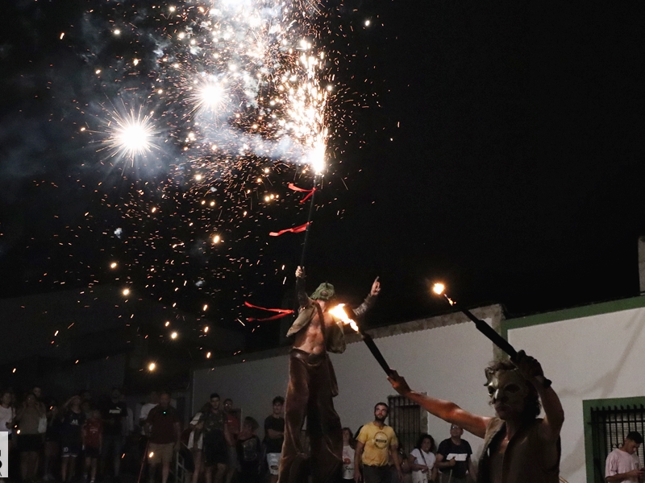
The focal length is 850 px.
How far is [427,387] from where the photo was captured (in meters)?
14.8

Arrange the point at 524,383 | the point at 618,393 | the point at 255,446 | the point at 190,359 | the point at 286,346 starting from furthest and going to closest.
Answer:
the point at 190,359
the point at 286,346
the point at 255,446
the point at 618,393
the point at 524,383

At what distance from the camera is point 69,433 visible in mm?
13961

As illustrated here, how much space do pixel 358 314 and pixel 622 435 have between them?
515cm

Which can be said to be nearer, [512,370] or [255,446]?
[512,370]

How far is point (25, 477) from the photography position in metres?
13.4

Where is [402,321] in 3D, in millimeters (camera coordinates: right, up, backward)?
(1501, -1501, -15896)

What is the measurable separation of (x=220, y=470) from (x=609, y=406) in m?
6.25

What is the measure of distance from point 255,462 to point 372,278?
7491 mm

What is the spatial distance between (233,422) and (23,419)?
11.0ft

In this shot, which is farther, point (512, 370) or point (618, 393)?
point (618, 393)

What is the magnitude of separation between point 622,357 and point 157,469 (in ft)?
25.9

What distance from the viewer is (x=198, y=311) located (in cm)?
2702

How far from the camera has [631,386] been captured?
11257 millimetres

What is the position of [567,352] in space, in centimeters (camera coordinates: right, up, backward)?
(356, -161, -1230)

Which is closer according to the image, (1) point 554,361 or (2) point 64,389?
(1) point 554,361

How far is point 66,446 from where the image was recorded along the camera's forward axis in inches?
547

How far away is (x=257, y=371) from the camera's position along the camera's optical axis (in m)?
19.7

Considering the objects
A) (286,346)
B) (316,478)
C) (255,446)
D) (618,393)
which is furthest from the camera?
(286,346)

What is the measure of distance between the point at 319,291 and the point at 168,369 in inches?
638

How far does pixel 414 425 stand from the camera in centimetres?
1492

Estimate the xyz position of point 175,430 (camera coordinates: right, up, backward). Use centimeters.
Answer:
(-249, -320, -1450)

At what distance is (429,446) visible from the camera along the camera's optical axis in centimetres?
1331
